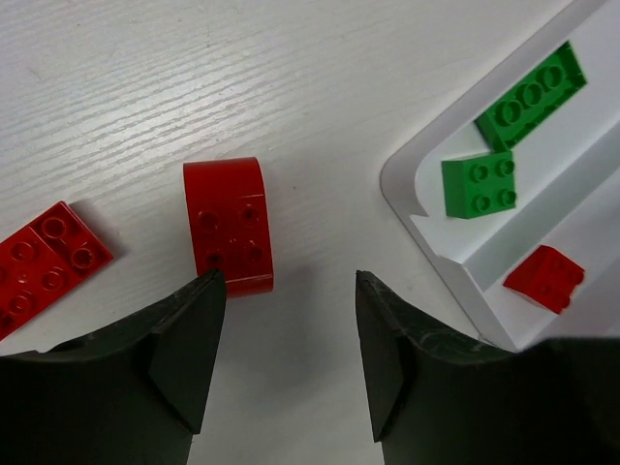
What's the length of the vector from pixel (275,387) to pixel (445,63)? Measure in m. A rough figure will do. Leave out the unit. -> 0.20
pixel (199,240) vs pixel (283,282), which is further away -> pixel (283,282)
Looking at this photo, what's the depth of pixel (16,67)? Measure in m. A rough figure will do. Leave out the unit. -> 0.16
